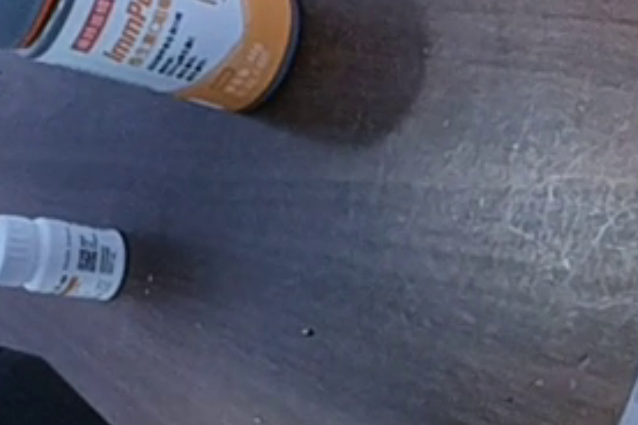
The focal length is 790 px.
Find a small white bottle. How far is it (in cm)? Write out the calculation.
Pixel: (40, 255)
Edge pixels: (49, 294), (60, 221)
Size in the image = √((60 − 49)² + (294 − 221)²) = 74 px
True size ≈ 3.2 cm
Distance from the camera = focal length × true size / size in the image = 790 × 3.2 / 74 = 34.2 cm
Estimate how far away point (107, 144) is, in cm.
37.3
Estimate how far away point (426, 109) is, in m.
0.215
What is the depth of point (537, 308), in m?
0.182
